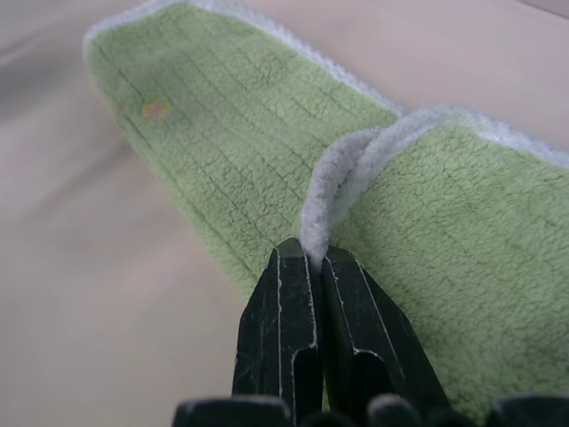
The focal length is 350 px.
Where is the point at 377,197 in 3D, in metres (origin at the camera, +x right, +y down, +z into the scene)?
(0.030, -0.005, 0.107)

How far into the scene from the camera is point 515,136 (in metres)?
0.111

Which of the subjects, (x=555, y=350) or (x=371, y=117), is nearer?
(x=555, y=350)

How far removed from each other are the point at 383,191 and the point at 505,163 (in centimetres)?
3.8

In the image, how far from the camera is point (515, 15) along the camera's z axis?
0.738 ft

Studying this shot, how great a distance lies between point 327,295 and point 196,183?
8.9 cm

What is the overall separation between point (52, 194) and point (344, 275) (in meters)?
0.188

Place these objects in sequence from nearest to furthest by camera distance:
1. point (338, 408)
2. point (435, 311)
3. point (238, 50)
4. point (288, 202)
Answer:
1. point (338, 408)
2. point (435, 311)
3. point (288, 202)
4. point (238, 50)

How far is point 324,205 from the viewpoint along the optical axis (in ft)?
0.302

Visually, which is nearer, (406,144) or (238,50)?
(406,144)

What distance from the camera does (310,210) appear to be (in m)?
0.090

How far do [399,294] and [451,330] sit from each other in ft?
0.048

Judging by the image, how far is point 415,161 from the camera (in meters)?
0.110

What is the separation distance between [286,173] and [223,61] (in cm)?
8.2

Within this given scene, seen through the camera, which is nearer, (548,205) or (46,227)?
(548,205)

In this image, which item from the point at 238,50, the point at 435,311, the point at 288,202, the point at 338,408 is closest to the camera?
the point at 338,408

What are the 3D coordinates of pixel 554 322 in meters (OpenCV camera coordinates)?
(0.067, 0.027, 0.086)

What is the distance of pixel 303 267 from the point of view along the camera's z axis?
75 mm

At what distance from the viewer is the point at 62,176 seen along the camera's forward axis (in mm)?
200

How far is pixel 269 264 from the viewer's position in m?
0.077

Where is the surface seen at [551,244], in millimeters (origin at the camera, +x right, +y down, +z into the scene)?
(73, 8, 93)

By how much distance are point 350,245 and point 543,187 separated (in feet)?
0.190

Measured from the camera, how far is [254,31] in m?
0.190
